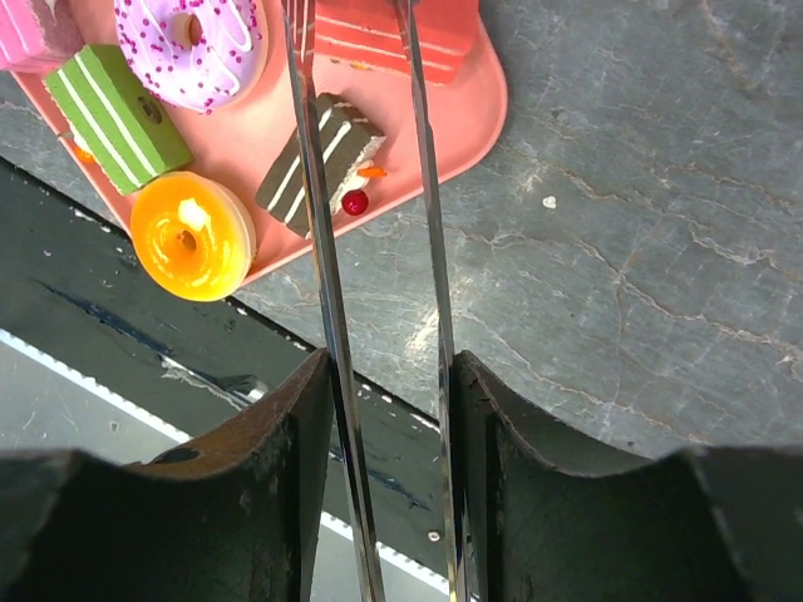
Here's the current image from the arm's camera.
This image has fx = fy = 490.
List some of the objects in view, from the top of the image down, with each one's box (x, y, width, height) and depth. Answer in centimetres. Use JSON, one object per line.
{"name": "pink tray", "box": [15, 0, 493, 283], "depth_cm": 26.4}
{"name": "purple frosted donut", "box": [114, 0, 153, 114], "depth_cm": 21.7}
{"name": "red cake slice", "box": [315, 0, 164, 84], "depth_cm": 20.1}
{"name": "green striped cake slice", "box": [45, 44, 147, 150], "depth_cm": 24.1}
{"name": "brown striped cake slice", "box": [256, 94, 129, 143], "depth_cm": 22.8}
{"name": "orange glazed donut", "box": [130, 172, 126, 130], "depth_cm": 25.3}

